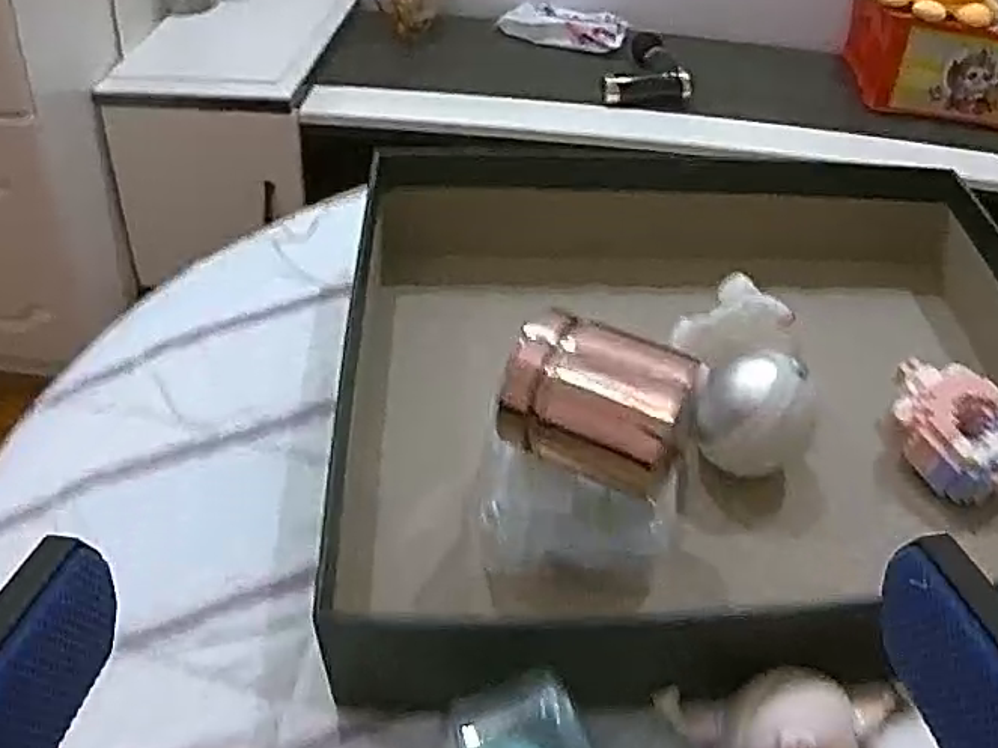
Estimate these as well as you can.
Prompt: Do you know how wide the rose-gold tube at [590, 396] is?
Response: About 55 mm.

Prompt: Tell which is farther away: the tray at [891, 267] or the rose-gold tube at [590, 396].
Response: The tray.

